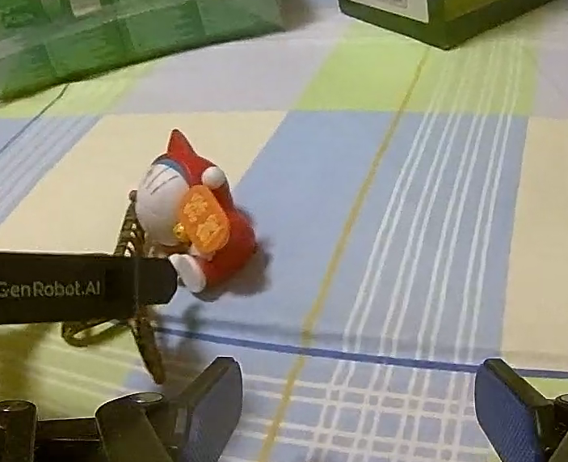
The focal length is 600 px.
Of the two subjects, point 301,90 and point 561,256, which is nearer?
point 561,256

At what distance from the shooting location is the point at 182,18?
1.496ft

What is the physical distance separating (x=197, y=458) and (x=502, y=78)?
33.0cm

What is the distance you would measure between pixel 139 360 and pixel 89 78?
1.029 ft

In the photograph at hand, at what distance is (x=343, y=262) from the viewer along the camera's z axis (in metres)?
0.27

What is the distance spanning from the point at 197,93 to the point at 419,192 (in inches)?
7.74

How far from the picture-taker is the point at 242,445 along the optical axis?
0.21 meters

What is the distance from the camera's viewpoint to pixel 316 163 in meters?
0.33

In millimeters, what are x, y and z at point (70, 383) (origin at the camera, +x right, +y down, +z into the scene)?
(-93, 65, 245)

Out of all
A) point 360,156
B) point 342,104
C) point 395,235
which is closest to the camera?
point 395,235

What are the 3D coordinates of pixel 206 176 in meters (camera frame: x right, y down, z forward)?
(-0.034, -0.023, 0.259)

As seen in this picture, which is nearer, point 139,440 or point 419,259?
point 139,440

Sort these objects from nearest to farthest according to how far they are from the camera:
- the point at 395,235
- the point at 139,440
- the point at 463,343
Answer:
the point at 139,440, the point at 463,343, the point at 395,235

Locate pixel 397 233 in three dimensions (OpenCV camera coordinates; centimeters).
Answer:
(5.2, 0.1, 27.2)

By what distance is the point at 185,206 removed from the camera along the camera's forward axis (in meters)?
0.26

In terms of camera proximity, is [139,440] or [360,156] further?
[360,156]

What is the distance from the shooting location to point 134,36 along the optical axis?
46.2cm

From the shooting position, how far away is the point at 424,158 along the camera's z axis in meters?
0.31

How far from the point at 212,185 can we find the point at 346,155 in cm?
9.6

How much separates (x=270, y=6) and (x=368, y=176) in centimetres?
21.8

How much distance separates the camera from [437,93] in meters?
0.36

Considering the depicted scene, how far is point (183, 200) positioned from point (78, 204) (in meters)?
0.12

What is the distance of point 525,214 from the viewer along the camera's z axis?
26.3cm
